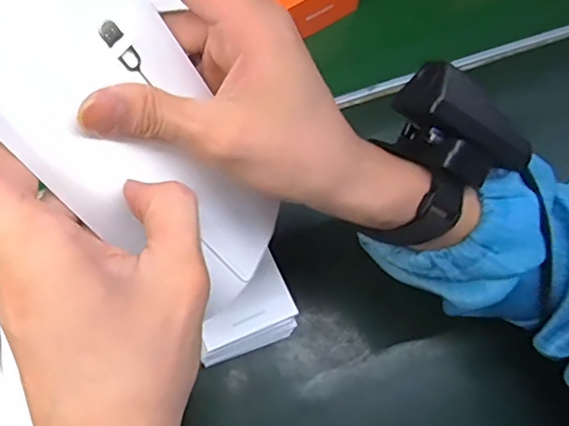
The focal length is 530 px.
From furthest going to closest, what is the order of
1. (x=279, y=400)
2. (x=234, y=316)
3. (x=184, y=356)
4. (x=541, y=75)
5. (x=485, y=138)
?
(x=541, y=75) > (x=279, y=400) > (x=234, y=316) > (x=485, y=138) > (x=184, y=356)

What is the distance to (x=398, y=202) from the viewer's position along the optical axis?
0.27 m

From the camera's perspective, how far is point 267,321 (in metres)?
0.37

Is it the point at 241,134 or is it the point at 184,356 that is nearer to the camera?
the point at 184,356

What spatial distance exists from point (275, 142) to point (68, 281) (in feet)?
0.33

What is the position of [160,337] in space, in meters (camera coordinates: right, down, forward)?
(-0.041, 0.039, 0.174)

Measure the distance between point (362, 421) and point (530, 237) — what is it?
199 millimetres

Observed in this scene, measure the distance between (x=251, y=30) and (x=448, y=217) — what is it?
0.471 ft

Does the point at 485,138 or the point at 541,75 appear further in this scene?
the point at 541,75

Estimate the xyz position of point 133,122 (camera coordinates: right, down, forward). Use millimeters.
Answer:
(-61, -37, 206)

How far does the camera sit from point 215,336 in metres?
0.36

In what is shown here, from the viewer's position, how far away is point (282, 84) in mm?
220

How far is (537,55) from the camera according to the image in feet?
1.71

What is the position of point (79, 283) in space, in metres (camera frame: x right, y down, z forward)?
(-0.064, 0.022, 0.162)

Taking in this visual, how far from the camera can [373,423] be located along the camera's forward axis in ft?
1.40

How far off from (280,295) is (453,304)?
0.365 feet

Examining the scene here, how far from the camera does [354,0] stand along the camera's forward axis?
51.8 cm

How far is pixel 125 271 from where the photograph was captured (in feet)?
0.59

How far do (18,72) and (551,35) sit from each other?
50.7cm

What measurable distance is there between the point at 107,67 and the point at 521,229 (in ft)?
0.74

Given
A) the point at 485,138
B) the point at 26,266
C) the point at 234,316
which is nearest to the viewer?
the point at 26,266

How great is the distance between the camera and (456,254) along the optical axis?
1.021 ft

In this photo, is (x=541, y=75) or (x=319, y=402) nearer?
(x=319, y=402)
